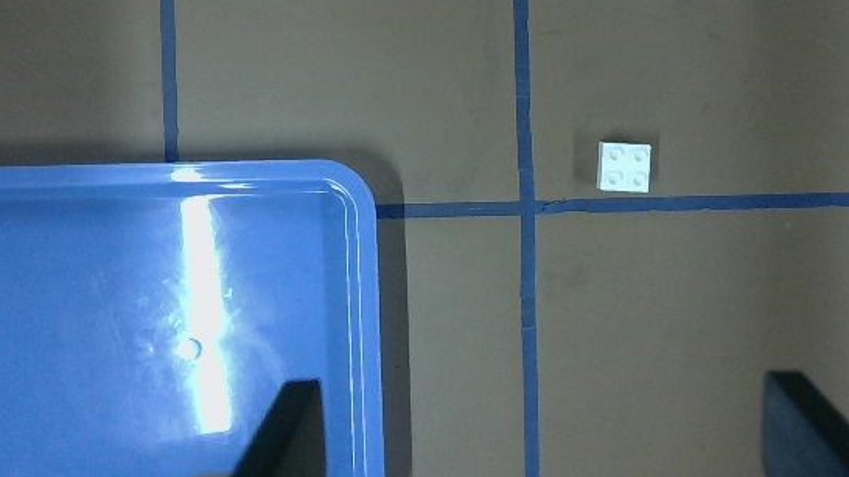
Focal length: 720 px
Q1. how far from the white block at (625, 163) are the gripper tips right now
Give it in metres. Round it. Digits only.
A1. 0.33

